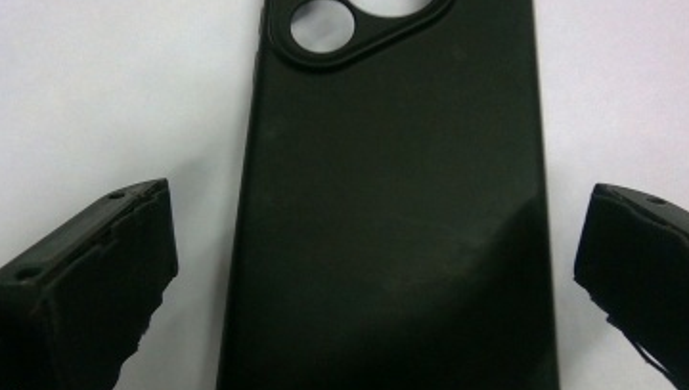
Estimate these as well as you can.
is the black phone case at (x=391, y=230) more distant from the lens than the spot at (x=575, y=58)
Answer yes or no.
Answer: no
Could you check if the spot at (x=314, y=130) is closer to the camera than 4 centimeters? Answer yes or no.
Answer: no
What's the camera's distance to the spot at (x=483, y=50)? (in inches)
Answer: The spot at (x=483, y=50) sits about 4.3 inches away.
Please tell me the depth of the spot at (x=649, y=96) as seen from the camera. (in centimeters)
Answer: Around 11.9 centimeters.
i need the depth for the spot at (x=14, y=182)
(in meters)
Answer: The depth is 0.112 meters.
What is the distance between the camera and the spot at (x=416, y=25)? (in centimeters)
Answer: That's 10.5 centimeters.
